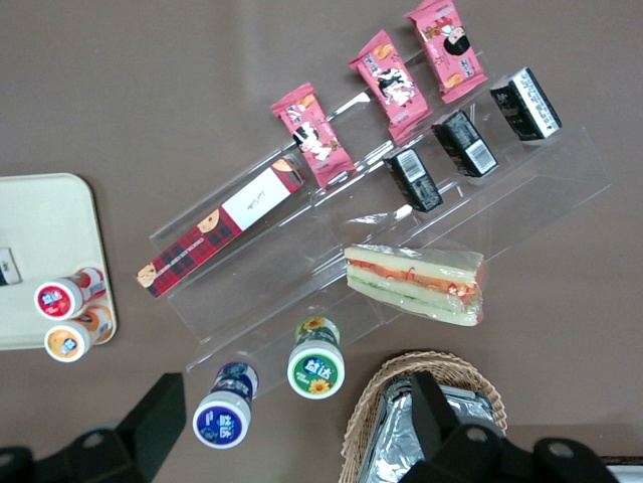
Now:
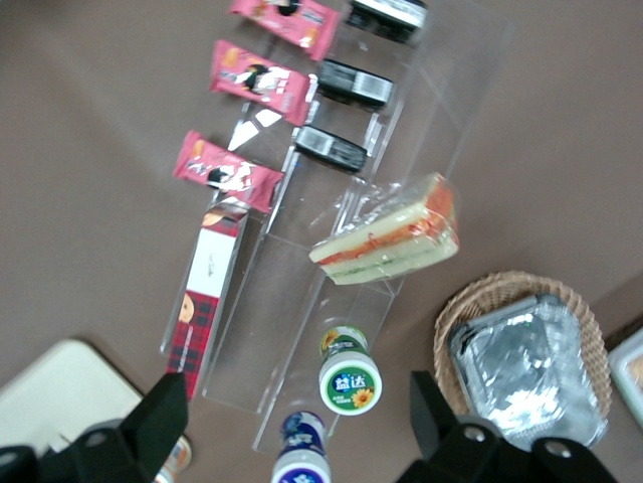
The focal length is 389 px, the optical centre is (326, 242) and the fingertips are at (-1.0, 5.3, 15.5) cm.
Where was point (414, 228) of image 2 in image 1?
[454, 287]
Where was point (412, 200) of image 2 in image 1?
[462, 265]
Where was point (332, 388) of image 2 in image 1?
[301, 365]
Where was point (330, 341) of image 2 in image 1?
[314, 326]
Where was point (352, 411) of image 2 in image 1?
[304, 392]
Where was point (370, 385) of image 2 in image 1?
[331, 381]
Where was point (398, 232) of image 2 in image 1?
[438, 282]
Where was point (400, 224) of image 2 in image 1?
[444, 277]
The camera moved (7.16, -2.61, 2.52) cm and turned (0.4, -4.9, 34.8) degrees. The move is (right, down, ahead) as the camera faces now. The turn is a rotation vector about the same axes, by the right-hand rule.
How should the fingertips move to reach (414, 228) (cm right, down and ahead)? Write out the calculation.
In image 1: (454, 287)
Lens distortion: small
Without the rotation = (454, 287) rotated by (-0.4, 4.9, -34.8) degrees = (494, 197)
Parallax in x = 494 - 414 = 80 px
Pixels from centre = 494 - 326 = 168 px
Depth = (focal length * move right - pixels from centre * move ahead) / parallax = (389 * 7.16 - 168 * 2.52) / 80 = (2785.24 - 423.36) / 80 = 2361.88 / 80 = 29.5 cm
Right of the camera = (x - centre x) * depth / focal length = (414 - 326) * 29.5 / 389 = 6.7 cm
Down from the camera = (y - centre y) * depth / focal length = (228 - 242) * 29.5 / 389 = -1.1 cm
From the fingertips = (right, down, depth) - fingertips = (6.7, -1.1, 29.5) - (-1.0, 5.3, 15.5) = (7.7, -6.4, 14.0) cm
If I closed now, would that point be between the fingertips? no
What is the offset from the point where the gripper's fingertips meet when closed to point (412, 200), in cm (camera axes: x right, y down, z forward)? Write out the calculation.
In image 1: (462, 265)
Lens distortion: small
Without the rotation = (462, 265) rotated by (-0.4, 4.9, -34.8) degrees = (488, 174)
Parallax in x = 488 - 412 = 76 px
Pixels from centre = 488 - 326 = 162 px
Depth = (focal length * move right - pixels from centre * move ahead) / parallax = (389 * 7.16 - 162 * 2.52) / 76 = (2785.24 - 408.24) / 76 = 2377 / 76 = 31.3 cm
Right of the camera = (x - centre x) * depth / focal length = (412 - 326) * 31.3 / 389 = 6.9 cm
Down from the camera = (y - centre y) * depth / focal length = (200 - 242) * 31.3 / 389 = -3.4 cm
From the fingertips = (right, down, depth) - fingertips = (6.9, -3.4, 31.3) - (-1.0, 5.3, 15.5) = (7.9, -8.7, 15.8) cm
If I closed now, would that point be between the fingertips? no
